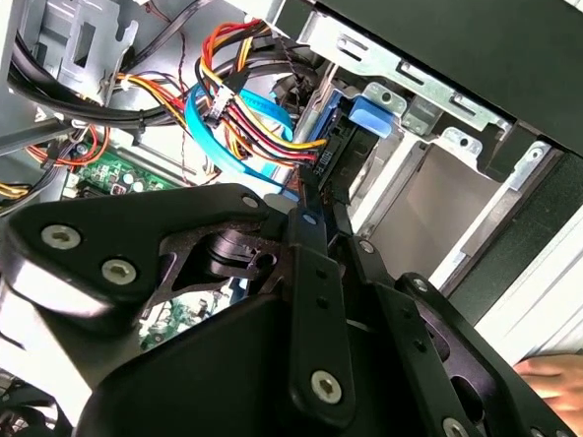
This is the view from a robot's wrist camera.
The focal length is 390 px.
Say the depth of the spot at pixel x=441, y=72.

5.2 in

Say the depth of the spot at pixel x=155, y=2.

11.0 in

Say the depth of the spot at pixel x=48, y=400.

13.8 in

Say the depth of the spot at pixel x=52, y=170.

12.1 in

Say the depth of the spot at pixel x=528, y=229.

5.9 in

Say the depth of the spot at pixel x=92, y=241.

2.8 in

